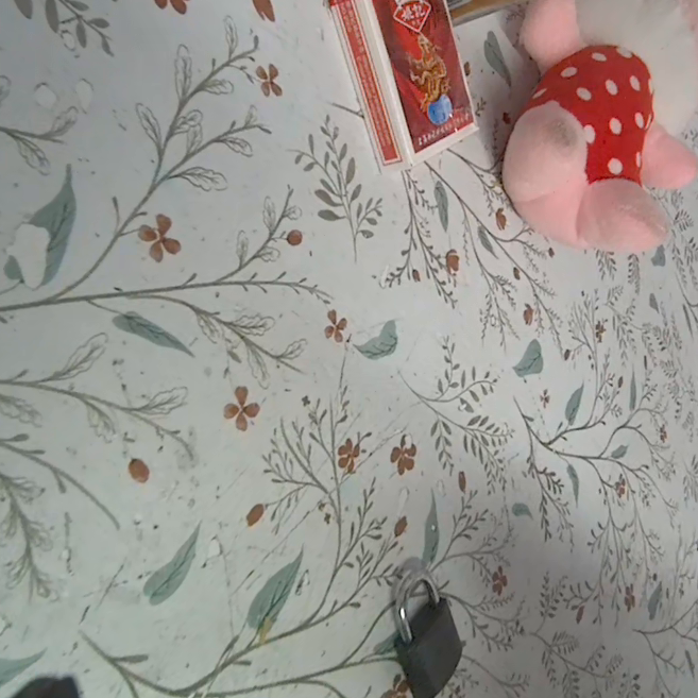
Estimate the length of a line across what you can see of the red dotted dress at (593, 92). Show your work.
Actual span ≈ 6.4 cm
Opposite edges: (566, 57), (643, 155)
Apparent span = √((643 - 566)² + (155 - 57)²) = 125 px
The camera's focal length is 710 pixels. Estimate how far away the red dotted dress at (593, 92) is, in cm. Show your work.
Distance from the camera = focal length × actual span / apparent span = 710 × 6.4 / 125 = 36.4 cm
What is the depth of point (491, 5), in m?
0.329
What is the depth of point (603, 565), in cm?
47.8
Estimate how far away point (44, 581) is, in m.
0.199
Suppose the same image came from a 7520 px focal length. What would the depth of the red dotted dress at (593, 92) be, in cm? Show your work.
Distance from the camera = focal length × actual span / apparent span = 7520 × 6.4 / 125 = 385.0 cm
